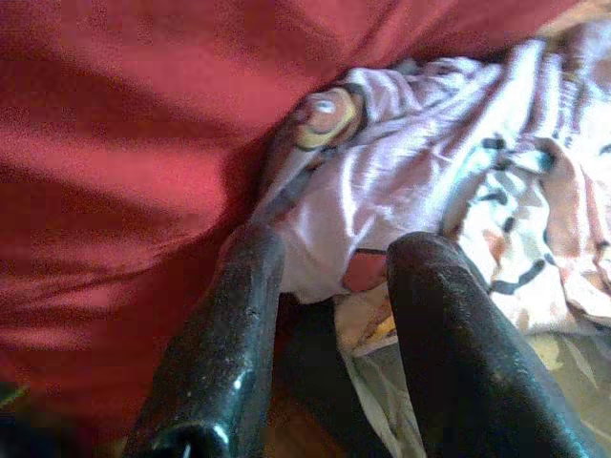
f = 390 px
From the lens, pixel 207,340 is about 60 millimetres away.
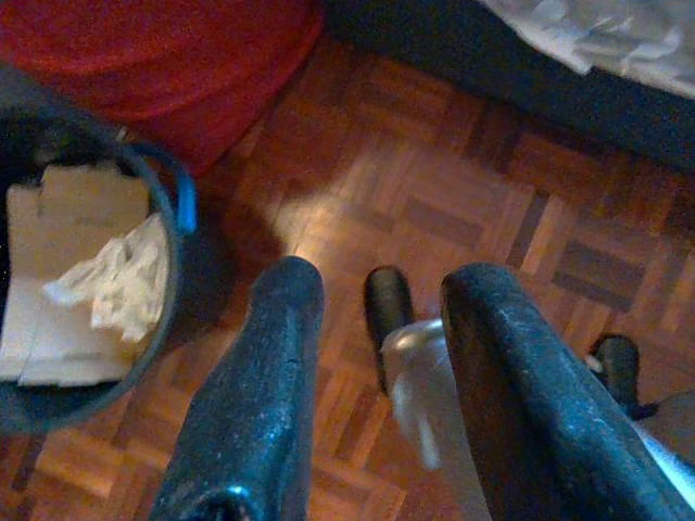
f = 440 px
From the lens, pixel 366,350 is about 665 millimetres away.
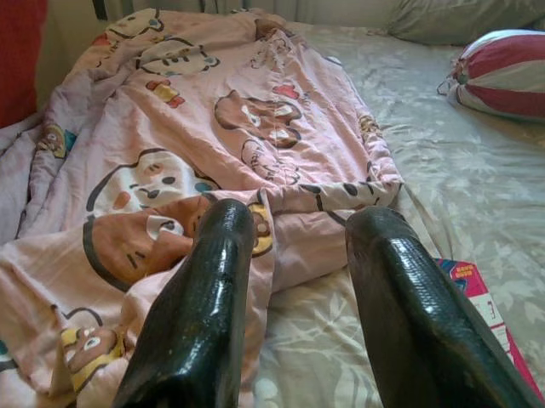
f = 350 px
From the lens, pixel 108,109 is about 675 millimetres away.
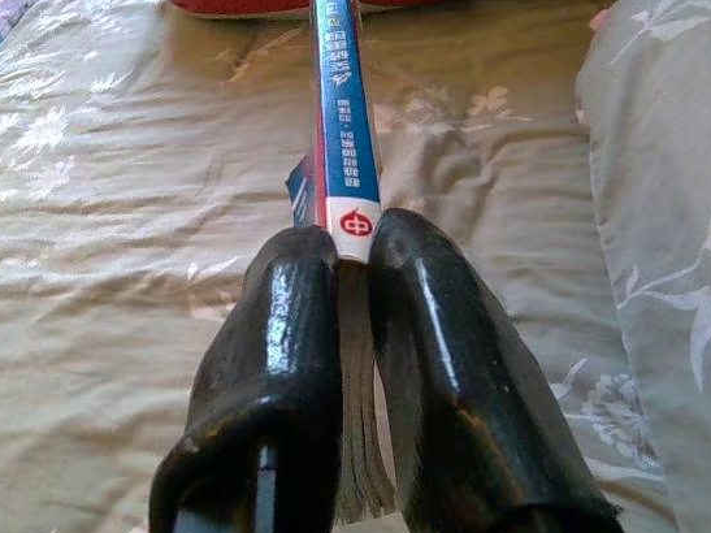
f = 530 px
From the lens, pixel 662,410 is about 307 millimetres away.
